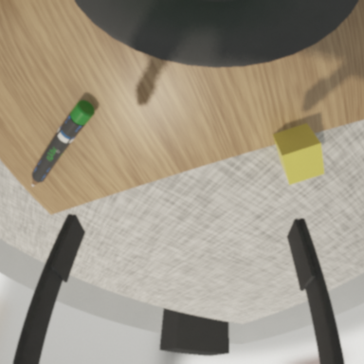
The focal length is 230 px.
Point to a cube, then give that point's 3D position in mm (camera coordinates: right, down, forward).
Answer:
(300, 153), at (74, -18, 133)

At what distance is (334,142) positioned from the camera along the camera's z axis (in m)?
0.153

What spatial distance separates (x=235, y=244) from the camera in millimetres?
251

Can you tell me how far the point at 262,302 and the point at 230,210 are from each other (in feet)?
0.920

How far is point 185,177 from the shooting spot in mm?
191

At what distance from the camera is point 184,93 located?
5.62 inches

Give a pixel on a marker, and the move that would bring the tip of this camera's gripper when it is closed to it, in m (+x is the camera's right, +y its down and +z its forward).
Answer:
[63,139], offset (-0.089, -0.052, 0.054)

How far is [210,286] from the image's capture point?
0.334 meters

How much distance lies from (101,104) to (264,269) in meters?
0.278

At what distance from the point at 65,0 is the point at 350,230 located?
35.1 cm

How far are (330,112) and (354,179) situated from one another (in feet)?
0.266

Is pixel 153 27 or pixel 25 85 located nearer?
pixel 153 27

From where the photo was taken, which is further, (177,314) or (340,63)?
(177,314)

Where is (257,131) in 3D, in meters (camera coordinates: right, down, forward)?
(0.053, -0.035, 0.156)

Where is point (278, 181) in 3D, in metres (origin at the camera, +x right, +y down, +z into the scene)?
(0.081, 0.000, 0.184)

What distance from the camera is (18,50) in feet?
0.404

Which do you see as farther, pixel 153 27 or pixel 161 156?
pixel 161 156

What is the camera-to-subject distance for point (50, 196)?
223 mm

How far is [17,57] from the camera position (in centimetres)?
12.7
